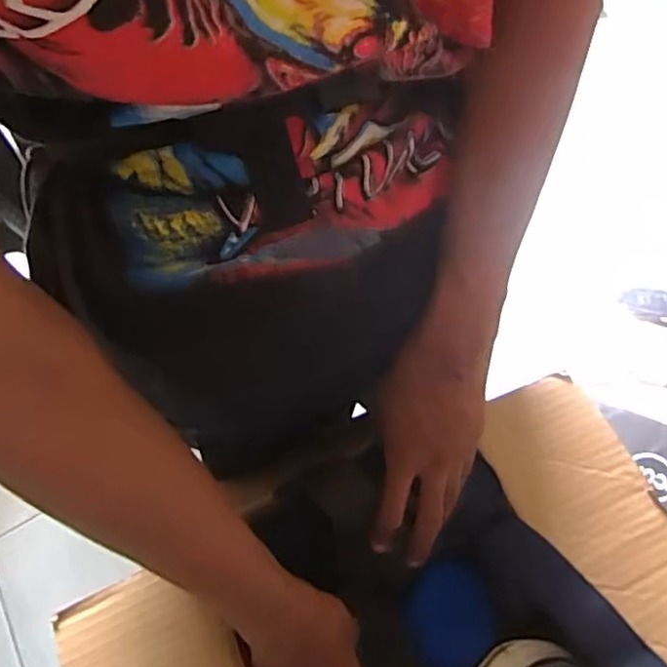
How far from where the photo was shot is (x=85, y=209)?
0.996 ft

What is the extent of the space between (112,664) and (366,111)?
401 millimetres

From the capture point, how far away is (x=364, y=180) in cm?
31.8

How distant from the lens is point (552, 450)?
0.521m

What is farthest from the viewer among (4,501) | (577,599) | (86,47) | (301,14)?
(4,501)

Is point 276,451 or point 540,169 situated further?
point 276,451

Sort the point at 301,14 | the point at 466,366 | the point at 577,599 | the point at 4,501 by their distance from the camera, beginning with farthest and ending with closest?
the point at 4,501
the point at 577,599
the point at 466,366
the point at 301,14

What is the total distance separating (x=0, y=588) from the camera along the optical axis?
1.094 m

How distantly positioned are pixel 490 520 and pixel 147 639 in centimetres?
26.0

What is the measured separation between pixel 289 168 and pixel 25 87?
0.412 ft

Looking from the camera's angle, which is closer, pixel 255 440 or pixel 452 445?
pixel 452 445

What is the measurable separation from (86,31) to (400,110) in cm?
18.7

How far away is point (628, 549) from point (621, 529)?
1.5 centimetres

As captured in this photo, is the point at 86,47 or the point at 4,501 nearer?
the point at 86,47

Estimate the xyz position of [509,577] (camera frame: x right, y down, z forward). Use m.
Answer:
(0.127, 0.173, 0.471)

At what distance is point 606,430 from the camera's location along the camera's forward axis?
0.533 metres

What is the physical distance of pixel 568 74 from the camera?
0.998 ft

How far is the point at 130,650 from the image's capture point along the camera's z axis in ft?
1.502

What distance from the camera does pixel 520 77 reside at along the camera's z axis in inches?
12.26

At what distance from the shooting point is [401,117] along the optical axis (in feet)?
1.064

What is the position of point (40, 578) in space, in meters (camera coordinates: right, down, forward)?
(-0.500, 0.412, 1.119)

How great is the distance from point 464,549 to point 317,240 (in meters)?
0.279

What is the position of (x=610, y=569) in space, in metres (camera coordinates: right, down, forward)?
(0.205, 0.171, 0.481)
